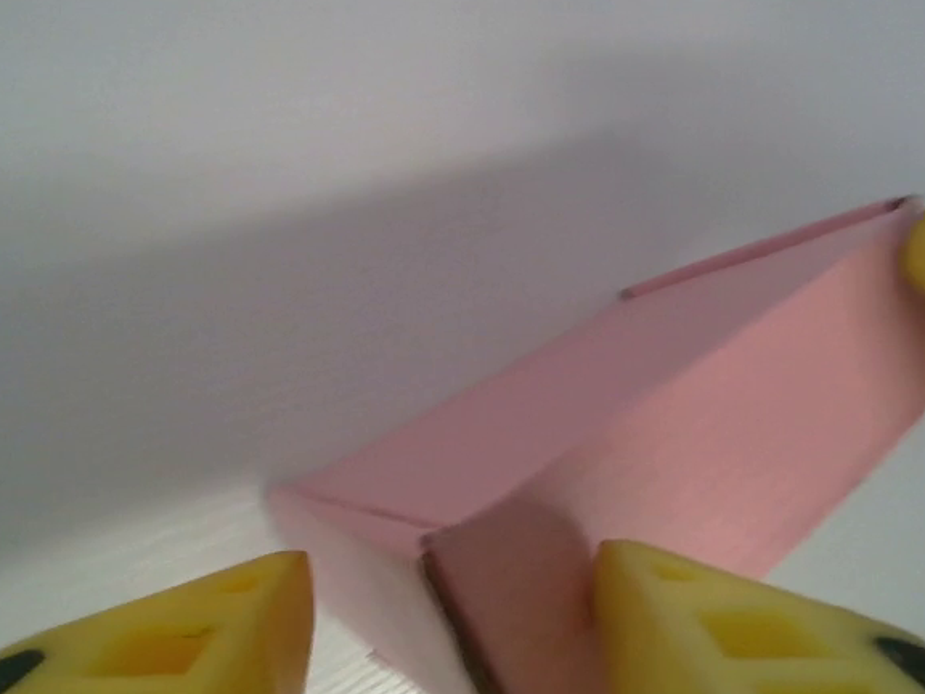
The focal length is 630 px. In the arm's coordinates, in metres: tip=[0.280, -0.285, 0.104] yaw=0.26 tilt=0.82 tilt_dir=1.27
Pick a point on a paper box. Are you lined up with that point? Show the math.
Paper box: at (692, 429)
Where the gripper would land if it went straight down: (443, 582)
Gap right in the image ≈ 0.051 m
Gap up in the image ≈ 0.025 m
Image right, in the arm's axes = (cos(yaw), sin(yaw)) = (cos(0.26), sin(0.26)) = (0.966, 0.257)
Image up, in the arm's axes = (-sin(yaw), cos(yaw)) = (-0.257, 0.966)
Move = gap right · image right + gap up · image up = 0.051 · (0.966, 0.257) + 0.025 · (-0.257, 0.966) = (0.043, 0.037) m
Target = tip + move = (0.280, -0.285) + (0.043, 0.037) = (0.323, -0.248) m
Length of the move = √(0.043² + 0.037²) = 0.057 m
Lined up (within 0.02 m)? 0.057 ≥ 0.02, so no
